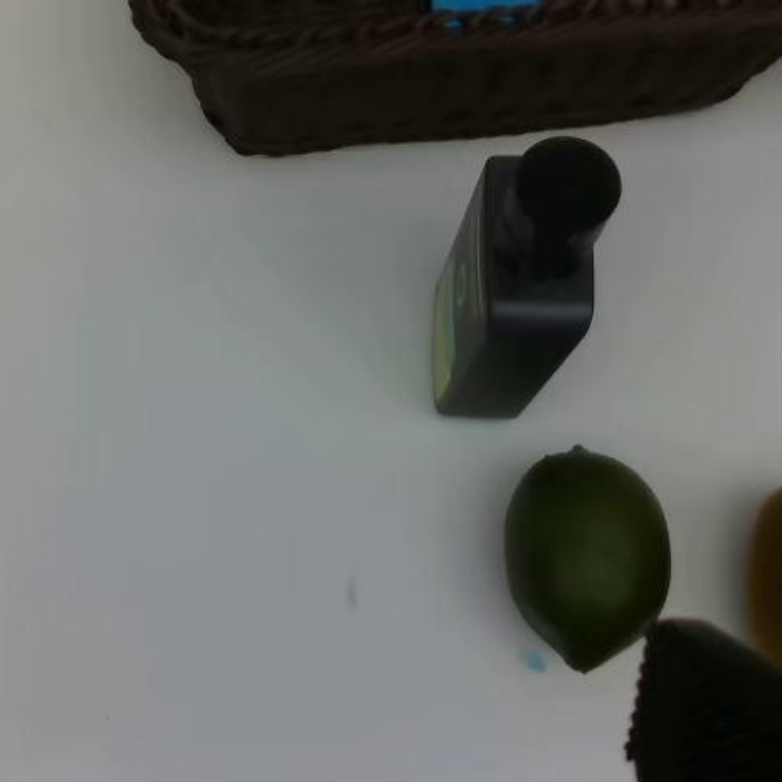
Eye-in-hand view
If the bottle at (522, 278) gets towed away from the middle of the image, which side goes last, left or right?
Left.
Which of the bottle at (522, 278) or the green fruit at (589, 557) survives longer if the picture is cropped upward from its bottom?
The bottle.
